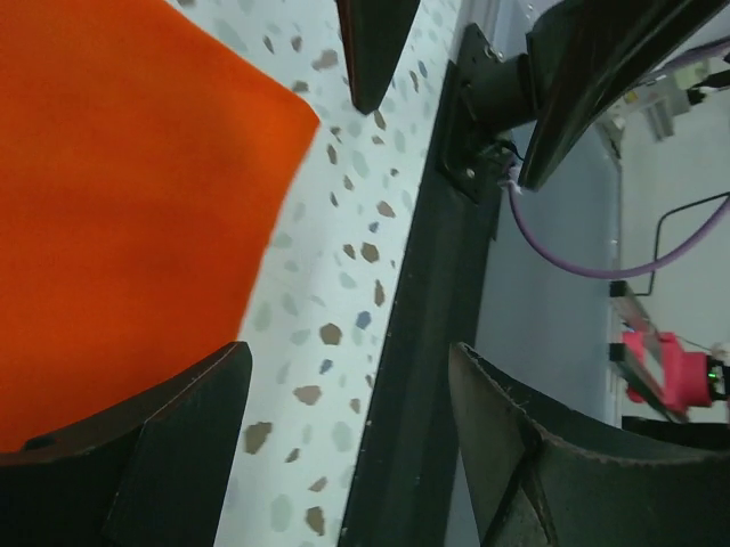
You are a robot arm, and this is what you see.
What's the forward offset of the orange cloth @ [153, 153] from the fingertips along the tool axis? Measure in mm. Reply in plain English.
Projected onto the approach axis, the distance from the fingertips to the orange cloth @ [153, 153] comes to 83 millimeters.
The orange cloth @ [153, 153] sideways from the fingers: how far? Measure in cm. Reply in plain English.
The left/right displacement of the orange cloth @ [153, 153] relative to the tool tip is 8.3 centimeters left.
